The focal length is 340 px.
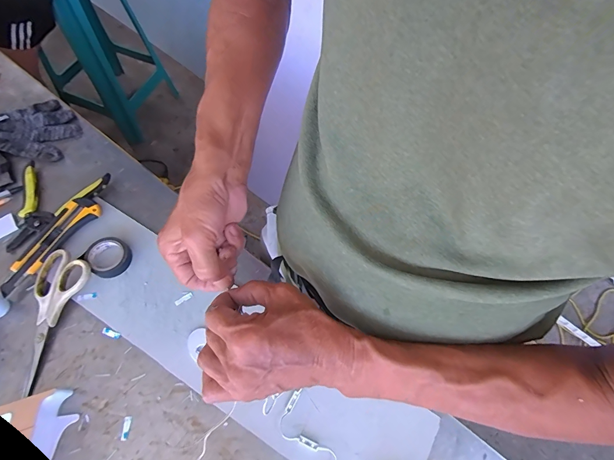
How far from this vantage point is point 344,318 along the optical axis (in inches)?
11.96

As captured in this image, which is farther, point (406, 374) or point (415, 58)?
point (406, 374)

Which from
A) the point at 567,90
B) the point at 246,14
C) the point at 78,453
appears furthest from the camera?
the point at 78,453

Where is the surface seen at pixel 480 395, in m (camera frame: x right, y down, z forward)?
(0.130, 0.124, 0.252)

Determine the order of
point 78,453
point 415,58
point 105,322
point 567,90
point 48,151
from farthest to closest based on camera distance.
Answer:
point 48,151
point 105,322
point 78,453
point 415,58
point 567,90

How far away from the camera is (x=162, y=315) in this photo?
0.472 meters

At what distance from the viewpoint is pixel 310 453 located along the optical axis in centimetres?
40.8

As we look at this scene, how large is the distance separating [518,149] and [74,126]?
701 mm

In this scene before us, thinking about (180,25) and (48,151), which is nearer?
(48,151)

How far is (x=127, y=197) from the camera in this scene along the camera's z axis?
0.556m

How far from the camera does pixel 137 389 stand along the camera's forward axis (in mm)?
432

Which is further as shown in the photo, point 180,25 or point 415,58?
point 180,25

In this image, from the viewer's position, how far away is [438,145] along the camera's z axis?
21.0 cm

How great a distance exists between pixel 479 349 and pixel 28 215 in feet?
2.070

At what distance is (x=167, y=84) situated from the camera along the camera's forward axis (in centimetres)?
169.2

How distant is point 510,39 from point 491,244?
0.135 m

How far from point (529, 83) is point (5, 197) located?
2.274ft

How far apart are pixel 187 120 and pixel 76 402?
4.790ft

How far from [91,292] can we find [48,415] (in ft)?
0.505

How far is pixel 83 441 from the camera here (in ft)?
1.323

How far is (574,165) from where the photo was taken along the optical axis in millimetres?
158

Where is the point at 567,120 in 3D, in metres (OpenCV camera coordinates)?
(0.115, -0.048, 0.148)

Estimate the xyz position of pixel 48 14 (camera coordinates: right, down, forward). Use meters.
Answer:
(-0.790, -0.657, 1.028)
